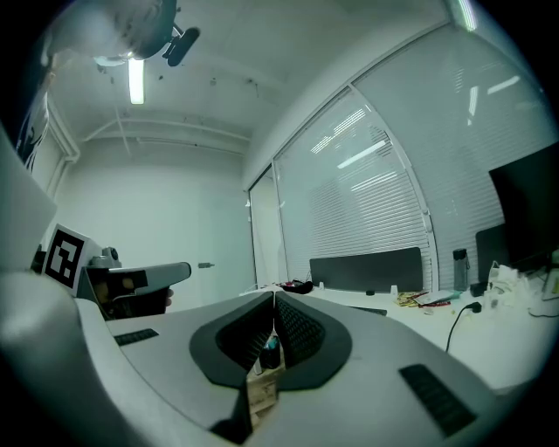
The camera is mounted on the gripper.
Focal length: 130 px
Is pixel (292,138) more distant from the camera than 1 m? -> Yes
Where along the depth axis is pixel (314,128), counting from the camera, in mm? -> The camera is 1197 mm from pixel (314,128).
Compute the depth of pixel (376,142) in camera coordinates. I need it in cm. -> 69.7 cm, roughly.
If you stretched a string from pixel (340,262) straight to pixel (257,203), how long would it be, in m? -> I get 1.757 m.
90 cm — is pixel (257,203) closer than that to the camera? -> No
